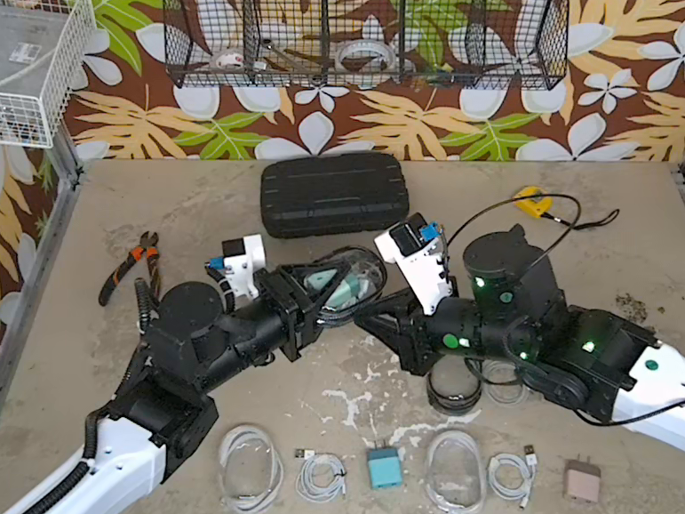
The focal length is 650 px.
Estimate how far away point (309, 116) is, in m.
1.192
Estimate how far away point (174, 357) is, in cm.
56.0
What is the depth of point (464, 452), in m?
0.891
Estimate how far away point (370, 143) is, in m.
1.238
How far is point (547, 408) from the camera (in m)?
0.927
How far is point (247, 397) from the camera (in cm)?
94.8
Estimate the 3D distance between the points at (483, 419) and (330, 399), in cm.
22.1
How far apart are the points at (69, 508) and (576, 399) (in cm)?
40.2
